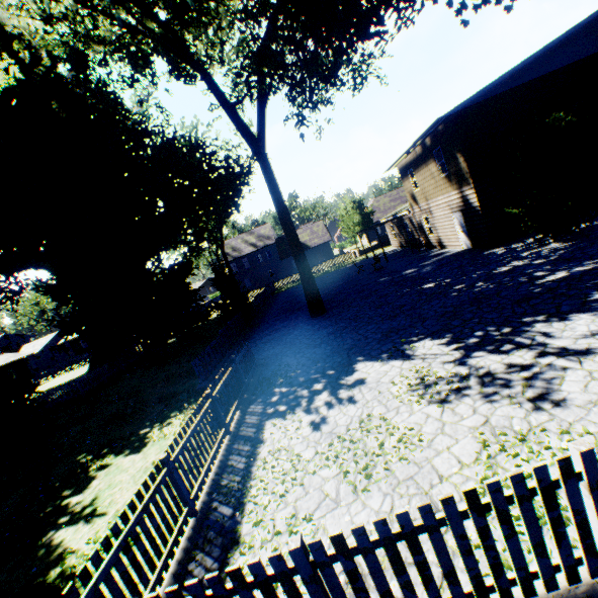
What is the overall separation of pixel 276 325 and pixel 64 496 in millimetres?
12624

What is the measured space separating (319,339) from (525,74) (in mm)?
16142

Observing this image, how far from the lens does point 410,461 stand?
191 inches

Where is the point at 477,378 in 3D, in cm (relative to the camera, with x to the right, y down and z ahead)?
(351, 158, 623)

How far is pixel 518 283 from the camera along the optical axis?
10.3 meters

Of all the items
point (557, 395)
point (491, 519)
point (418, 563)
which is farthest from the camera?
point (557, 395)

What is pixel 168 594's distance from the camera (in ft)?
9.20

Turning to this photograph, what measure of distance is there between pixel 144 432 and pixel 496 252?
1686cm

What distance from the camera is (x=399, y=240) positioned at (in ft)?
108

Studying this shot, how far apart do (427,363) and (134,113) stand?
51.2 m

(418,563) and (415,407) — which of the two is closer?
(418,563)

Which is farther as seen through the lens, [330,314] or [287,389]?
[330,314]

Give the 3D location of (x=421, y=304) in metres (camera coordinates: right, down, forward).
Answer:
(4.72, 0.21, 12.32)

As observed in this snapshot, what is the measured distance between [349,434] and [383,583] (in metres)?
3.34

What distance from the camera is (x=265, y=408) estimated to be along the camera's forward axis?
29.0 feet

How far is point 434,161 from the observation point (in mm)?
19345

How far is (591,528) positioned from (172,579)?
5052 millimetres

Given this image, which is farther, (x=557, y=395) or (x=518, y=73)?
(x=518, y=73)

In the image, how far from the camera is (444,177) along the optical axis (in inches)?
742

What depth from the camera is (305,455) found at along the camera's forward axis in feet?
19.9

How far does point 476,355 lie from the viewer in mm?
7085

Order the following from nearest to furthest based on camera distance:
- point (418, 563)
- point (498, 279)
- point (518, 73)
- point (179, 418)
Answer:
1. point (418, 563)
2. point (179, 418)
3. point (498, 279)
4. point (518, 73)

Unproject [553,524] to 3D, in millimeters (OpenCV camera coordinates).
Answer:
(2125, 1880, 2591)
